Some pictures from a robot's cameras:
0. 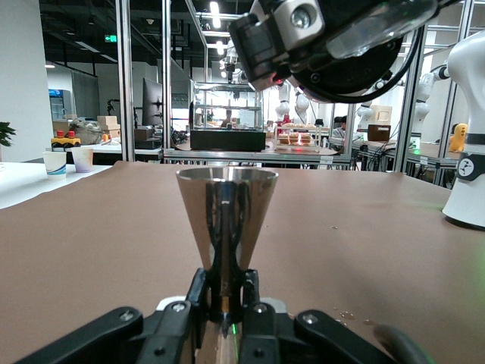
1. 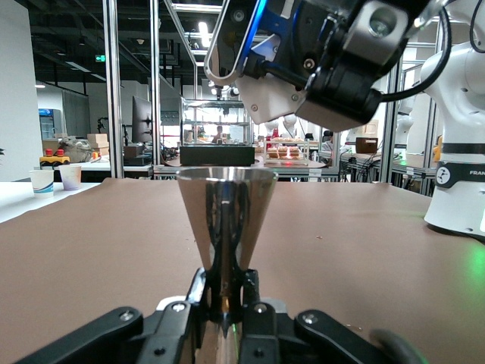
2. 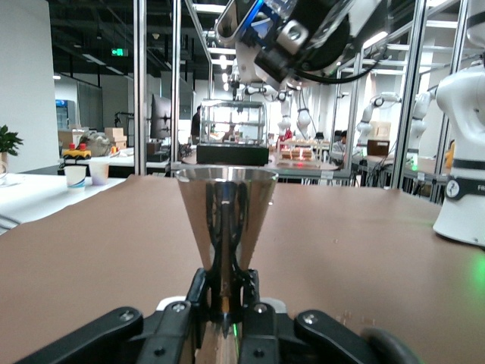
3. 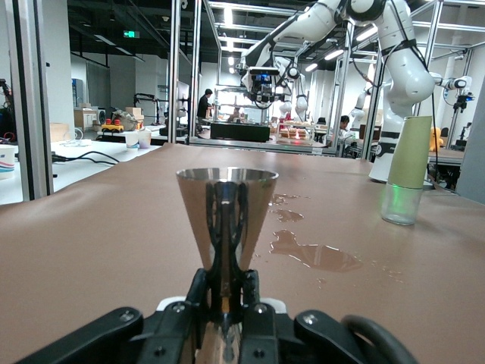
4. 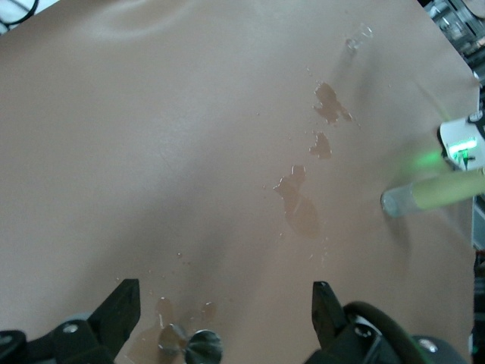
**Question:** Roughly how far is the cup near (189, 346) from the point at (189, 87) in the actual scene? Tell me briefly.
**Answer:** ~44.2 centimeters

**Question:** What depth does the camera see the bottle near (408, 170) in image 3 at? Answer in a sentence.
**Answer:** I'd say 61.7 centimeters.

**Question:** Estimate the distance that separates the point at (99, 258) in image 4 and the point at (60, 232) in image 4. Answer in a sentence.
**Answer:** My estimate is 6.1 centimeters.

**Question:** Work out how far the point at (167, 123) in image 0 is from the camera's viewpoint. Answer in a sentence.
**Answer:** Its depth is about 181.1 centimeters.

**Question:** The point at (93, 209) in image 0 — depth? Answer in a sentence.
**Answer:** That's 62.1 centimeters.

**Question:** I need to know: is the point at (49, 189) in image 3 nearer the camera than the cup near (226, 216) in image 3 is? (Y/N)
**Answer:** N

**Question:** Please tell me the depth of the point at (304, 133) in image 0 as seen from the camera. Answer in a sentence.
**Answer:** It's roughly 217.3 centimeters from the lens.

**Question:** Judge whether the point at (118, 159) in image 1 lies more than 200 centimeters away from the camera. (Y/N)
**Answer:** N

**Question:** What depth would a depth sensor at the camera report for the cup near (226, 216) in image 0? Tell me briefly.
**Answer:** Looks like 11.8 centimeters.

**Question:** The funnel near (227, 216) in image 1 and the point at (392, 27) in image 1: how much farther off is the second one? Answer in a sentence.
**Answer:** The gap is 4.8 centimeters.

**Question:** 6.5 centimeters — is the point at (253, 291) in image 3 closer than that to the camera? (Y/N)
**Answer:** N

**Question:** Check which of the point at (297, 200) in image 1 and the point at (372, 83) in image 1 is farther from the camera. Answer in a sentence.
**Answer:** The point at (297, 200) in image 1 is the farther one.

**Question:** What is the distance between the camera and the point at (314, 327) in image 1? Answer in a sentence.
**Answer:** The point at (314, 327) in image 1 sits about 10.5 centimeters away.

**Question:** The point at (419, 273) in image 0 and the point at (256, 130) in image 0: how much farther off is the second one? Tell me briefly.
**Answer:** 155.8 centimeters more distance.

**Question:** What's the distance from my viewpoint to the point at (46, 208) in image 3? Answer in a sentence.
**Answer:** The point at (46, 208) in image 3 sits about 54.8 centimeters away.

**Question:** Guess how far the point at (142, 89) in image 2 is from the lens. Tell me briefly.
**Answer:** 122.1 centimeters from the camera.

